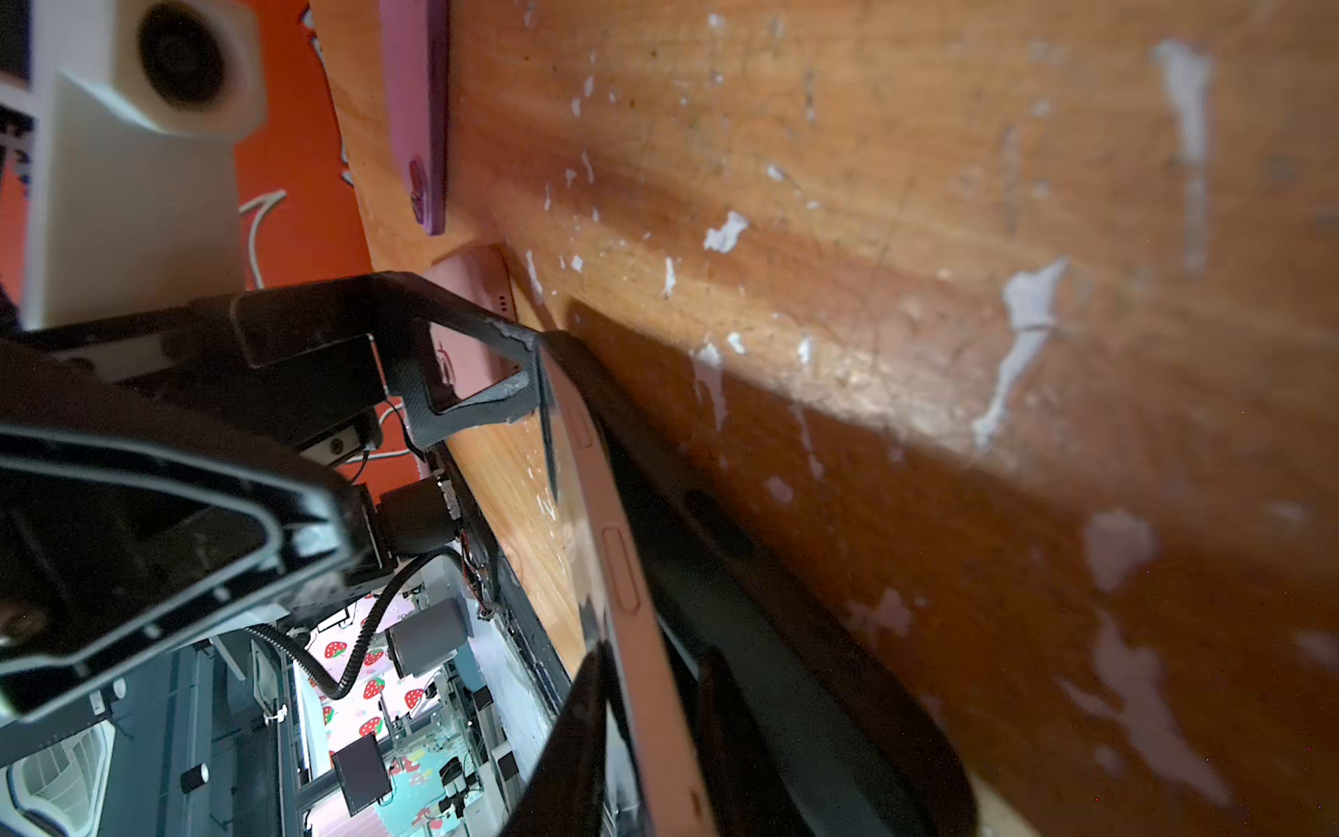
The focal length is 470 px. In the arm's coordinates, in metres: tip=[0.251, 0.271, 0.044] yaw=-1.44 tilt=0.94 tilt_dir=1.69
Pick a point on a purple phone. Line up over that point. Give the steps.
Purple phone: pixel (425, 79)
Spot straight below the gripper: (761, 591)
Error right in the image: about -0.191 m
Error up in the image: about 0.114 m
Image right, in the arm's axes = (cos(yaw), sin(yaw)) = (cos(-1.44), sin(-1.44)) = (0.130, -0.991)
Image up, in the arm's axes = (-sin(yaw), cos(yaw)) = (0.991, 0.130)
Move = error right * image right + error up * image up = -0.191 * (0.130, -0.991) + 0.114 * (0.991, 0.130) = (0.088, 0.204) m
Target = tip + move = (0.251, 0.271) + (0.088, 0.204) = (0.339, 0.475) m
Distance to move = sqrt(0.088^2 + 0.204^2) = 0.222 m
Lined up to begin with (within 0.02 m)? 0.222 >= 0.02, so no
